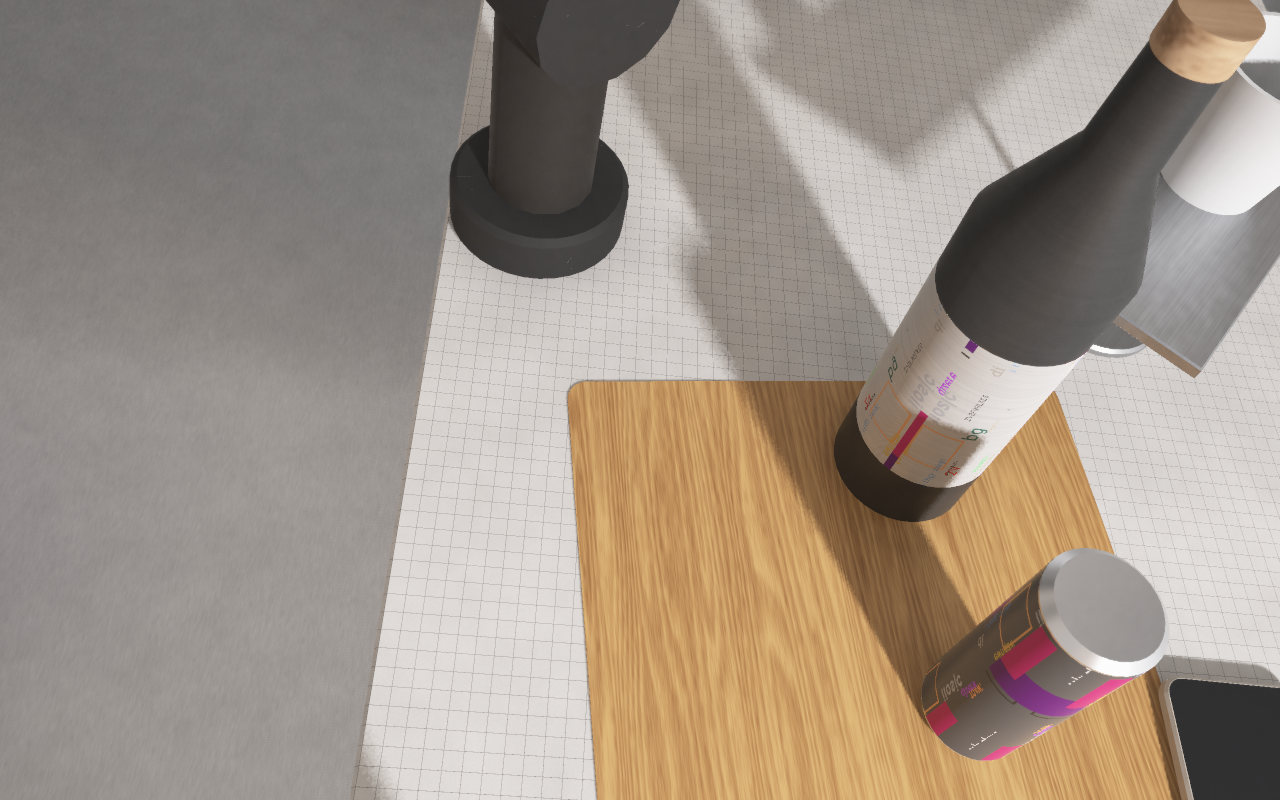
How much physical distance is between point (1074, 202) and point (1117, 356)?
0.29 meters

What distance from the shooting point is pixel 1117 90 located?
0.38 meters

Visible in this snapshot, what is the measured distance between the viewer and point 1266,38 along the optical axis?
1.819 feet

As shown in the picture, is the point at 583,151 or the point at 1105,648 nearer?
the point at 1105,648

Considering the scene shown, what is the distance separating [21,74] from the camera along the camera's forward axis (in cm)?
189.0

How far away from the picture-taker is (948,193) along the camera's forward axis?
724 mm

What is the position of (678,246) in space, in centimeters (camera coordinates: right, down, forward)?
(2.4, -9.5, 66.2)

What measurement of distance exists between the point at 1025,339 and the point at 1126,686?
22.0 cm

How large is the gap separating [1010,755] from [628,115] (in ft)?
1.49

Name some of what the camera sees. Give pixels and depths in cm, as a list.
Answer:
- can (1046, 654): 41.7 cm
- bottle (1033, 276): 42.0 cm

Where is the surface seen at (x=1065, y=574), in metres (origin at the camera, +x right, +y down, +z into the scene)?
(0.167, 0.069, 0.420)

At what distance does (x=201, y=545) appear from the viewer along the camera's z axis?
1477 mm

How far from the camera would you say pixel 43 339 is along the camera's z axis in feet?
5.29

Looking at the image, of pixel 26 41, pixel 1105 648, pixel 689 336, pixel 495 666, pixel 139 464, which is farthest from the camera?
pixel 26 41

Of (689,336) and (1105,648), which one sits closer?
(1105,648)

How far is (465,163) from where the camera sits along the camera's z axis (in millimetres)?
626

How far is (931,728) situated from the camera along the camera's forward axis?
51.4cm

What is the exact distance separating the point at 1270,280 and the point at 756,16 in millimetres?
404
